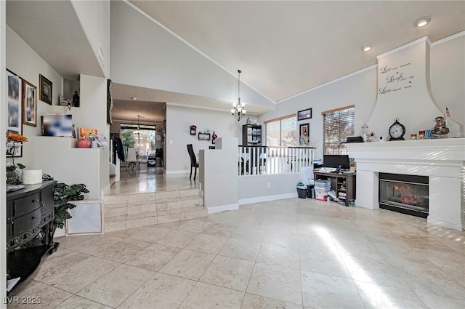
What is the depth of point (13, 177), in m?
1.95
